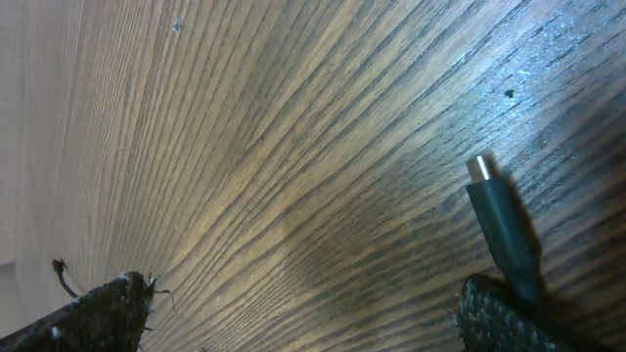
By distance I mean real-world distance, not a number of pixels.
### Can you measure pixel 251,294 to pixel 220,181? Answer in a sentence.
The Euclidean distance from pixel 251,294 to pixel 220,181 measures 6.2 centimetres.

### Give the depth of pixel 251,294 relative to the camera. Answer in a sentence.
The photo places pixel 251,294 at a depth of 16.7 centimetres.

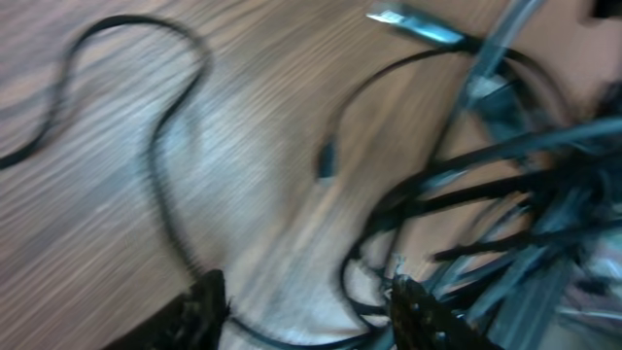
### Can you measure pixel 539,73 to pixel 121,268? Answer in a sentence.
The Euclidean distance from pixel 539,73 to pixel 121,268 measures 44.4 centimetres.

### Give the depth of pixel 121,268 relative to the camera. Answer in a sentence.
The photo places pixel 121,268 at a depth of 18.7 centimetres.

